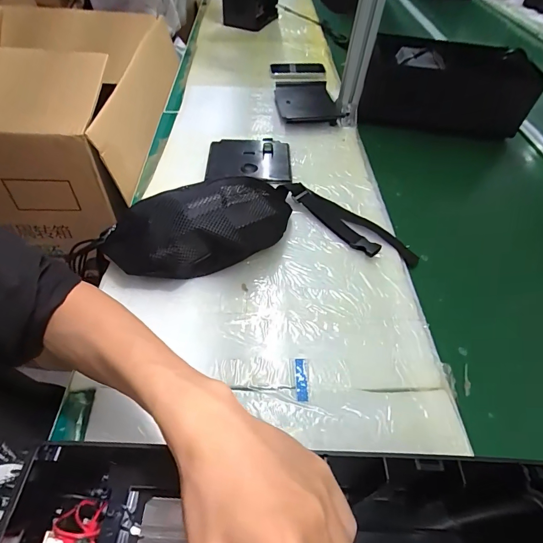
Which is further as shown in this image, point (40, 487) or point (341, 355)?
point (341, 355)

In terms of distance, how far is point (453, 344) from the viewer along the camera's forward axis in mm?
1322

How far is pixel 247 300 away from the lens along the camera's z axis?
47.4 cm

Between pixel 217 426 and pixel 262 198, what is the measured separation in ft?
1.198

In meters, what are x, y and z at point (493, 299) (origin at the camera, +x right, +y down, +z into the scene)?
(0.740, 0.092, 1.191)

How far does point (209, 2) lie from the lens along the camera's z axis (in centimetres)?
140.1

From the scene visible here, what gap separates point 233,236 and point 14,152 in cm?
37.5

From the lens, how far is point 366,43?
2.303 ft

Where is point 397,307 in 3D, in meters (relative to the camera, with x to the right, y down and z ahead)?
(0.168, 0.048, 0.475)

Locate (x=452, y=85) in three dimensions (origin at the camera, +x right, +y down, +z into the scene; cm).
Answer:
(37.8, -39.0, 74.3)

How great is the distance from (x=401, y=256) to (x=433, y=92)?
43.5 cm

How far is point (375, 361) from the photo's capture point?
1.389ft

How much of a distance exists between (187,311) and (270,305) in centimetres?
10.8

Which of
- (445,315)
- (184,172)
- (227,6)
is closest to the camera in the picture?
(184,172)

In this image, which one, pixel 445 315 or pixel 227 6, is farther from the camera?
pixel 445 315

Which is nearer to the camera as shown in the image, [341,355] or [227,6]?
[341,355]

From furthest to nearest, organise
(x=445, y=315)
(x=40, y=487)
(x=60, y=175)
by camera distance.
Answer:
(x=445, y=315) → (x=60, y=175) → (x=40, y=487)

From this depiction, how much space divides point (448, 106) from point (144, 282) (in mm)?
739

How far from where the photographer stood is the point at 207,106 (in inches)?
35.16

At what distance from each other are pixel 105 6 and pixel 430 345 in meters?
1.205

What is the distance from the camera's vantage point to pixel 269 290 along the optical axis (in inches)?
19.02

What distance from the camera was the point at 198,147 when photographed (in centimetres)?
69.7

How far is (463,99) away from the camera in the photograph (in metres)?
0.765
